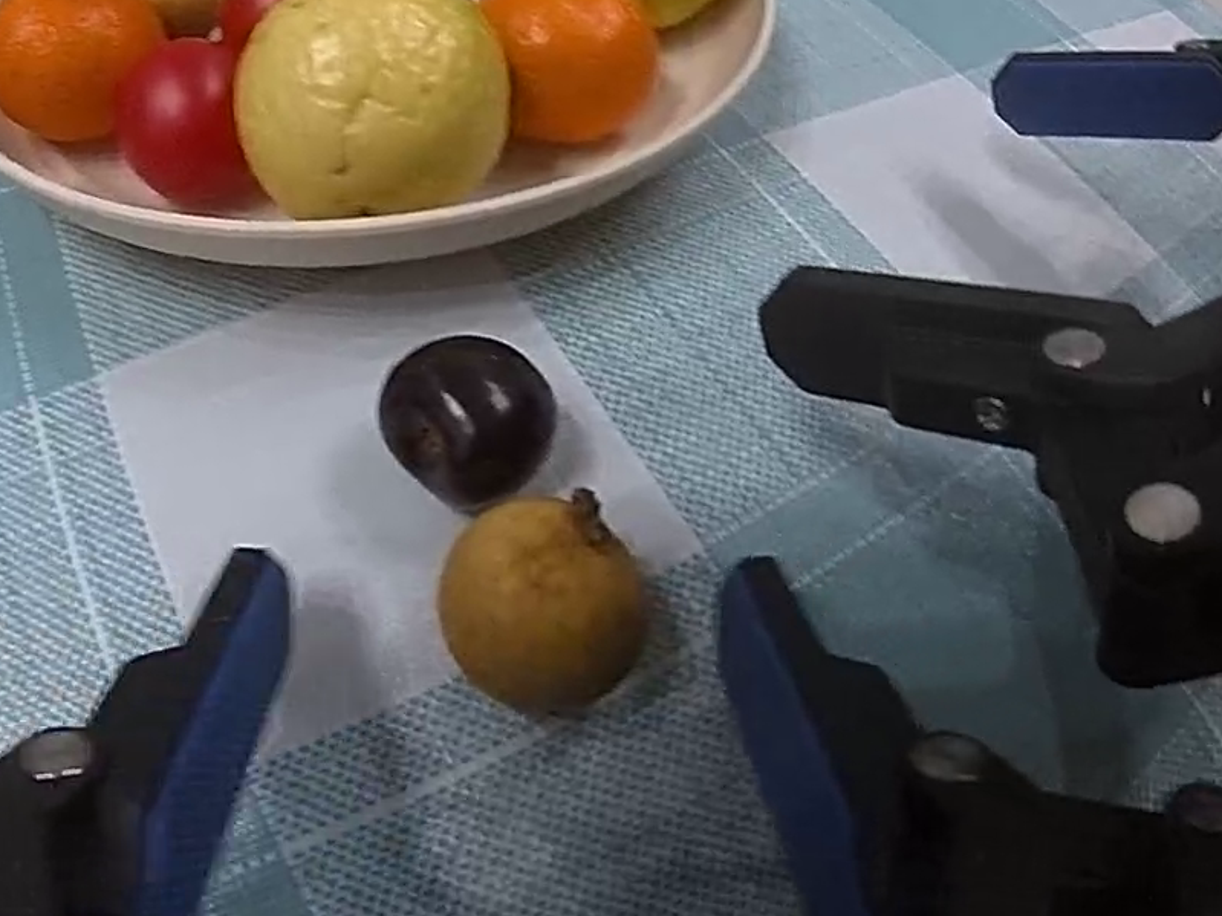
**Question:** Would cropping away the left half of this picture keep the yellow fruit at x=370, y=103 in view?
**Answer:** no

**Question:** Which side of the image, right or left, is farther from the yellow fruit at x=370, y=103?
**Answer:** right

